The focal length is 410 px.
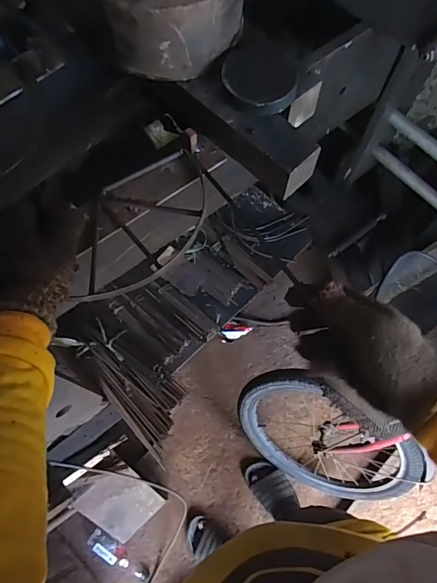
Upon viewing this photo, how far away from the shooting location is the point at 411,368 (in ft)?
1.040

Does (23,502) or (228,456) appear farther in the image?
(228,456)

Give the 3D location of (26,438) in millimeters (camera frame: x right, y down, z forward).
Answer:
(-137, 105, 294)

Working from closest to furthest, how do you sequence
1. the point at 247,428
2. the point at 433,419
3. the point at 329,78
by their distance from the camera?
the point at 433,419 → the point at 329,78 → the point at 247,428

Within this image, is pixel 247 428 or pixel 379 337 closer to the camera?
pixel 379 337

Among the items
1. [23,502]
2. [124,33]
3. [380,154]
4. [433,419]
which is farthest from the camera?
[380,154]

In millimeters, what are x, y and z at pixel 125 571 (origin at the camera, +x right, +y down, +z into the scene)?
(-265, 796, 1152)

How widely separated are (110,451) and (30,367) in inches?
30.61

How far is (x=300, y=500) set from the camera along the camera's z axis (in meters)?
1.198

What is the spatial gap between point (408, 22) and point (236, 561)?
641 millimetres

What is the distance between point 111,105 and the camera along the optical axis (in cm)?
70.1

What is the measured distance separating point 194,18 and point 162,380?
68.6 centimetres

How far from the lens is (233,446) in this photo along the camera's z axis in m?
1.259

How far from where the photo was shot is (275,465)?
1204 mm

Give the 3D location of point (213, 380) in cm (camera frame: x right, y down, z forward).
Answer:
(-1.6, 29.7, 136.7)

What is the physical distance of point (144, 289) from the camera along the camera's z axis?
1005 mm

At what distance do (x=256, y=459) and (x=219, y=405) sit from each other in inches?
8.30

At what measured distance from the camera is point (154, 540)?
1168mm

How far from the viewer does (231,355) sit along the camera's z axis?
4.492 ft

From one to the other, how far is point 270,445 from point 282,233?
0.622 metres

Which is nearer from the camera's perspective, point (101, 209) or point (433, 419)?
point (433, 419)

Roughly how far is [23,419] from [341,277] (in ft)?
4.062

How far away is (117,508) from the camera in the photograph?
106.9 cm
